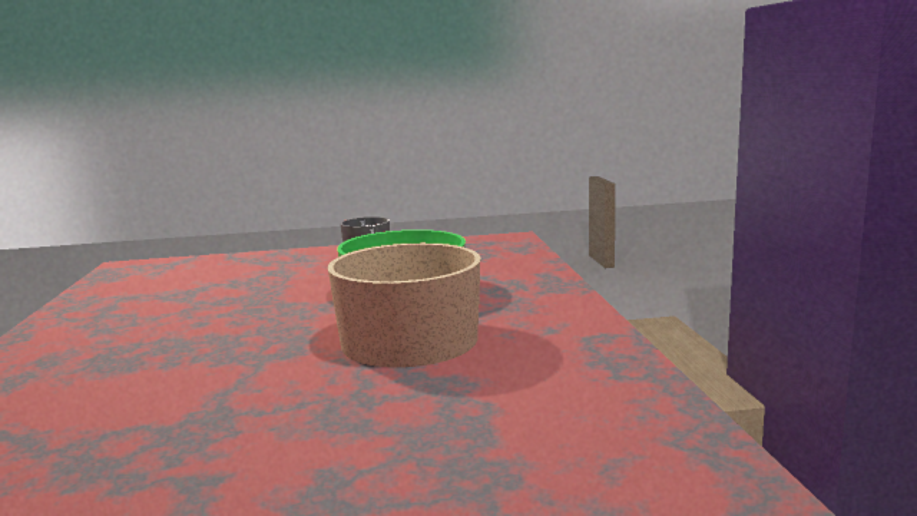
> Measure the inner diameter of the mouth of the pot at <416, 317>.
11.6 centimeters
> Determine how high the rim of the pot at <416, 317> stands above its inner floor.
6.7 centimeters
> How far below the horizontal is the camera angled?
15 deg
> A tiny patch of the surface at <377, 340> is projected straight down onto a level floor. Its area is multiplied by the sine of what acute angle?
4 deg
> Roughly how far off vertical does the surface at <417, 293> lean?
4 deg
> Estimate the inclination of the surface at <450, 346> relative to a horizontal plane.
86 deg
